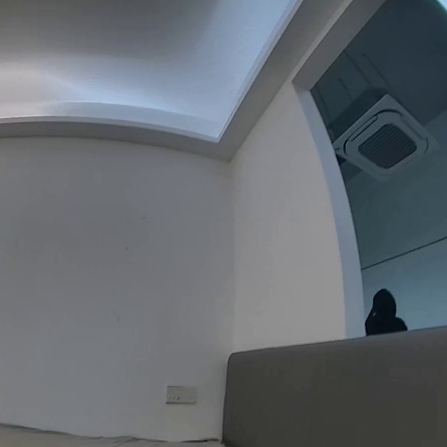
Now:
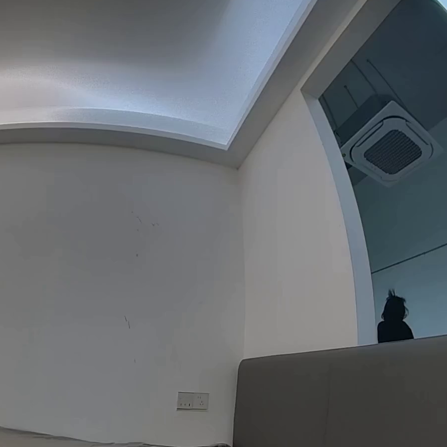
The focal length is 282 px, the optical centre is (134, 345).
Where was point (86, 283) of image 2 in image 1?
[75, 277]
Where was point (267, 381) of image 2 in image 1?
[256, 376]
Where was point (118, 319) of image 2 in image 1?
[108, 313]
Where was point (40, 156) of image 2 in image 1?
[30, 151]
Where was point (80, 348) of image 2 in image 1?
[70, 342]
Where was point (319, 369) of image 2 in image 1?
[307, 363]
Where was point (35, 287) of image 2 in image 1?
[24, 281]
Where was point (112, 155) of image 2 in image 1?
[103, 149]
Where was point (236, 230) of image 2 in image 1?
[227, 224]
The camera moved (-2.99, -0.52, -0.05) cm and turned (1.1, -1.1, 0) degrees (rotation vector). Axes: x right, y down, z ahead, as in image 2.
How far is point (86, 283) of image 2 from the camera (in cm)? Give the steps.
In image 1: (75, 277)
Lens distortion: small
Corrected for the turn = (75, 277) rotated by (-1.1, 1.1, 0) degrees = (81, 283)
Disparity in x = 81 - 86 = -5 px, too small to triangulate
Depth ~ 150.7 cm
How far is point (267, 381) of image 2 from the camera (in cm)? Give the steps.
In image 1: (256, 376)
Lens distortion: too large to triangulate
Depth ~ 117.5 cm
